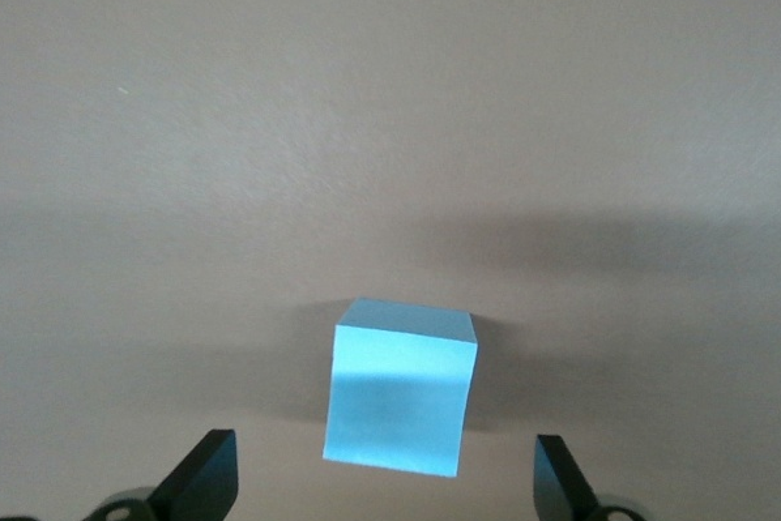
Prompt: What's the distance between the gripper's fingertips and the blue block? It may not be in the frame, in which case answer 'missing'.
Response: About 39mm from the blue block.

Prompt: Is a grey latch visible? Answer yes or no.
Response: no

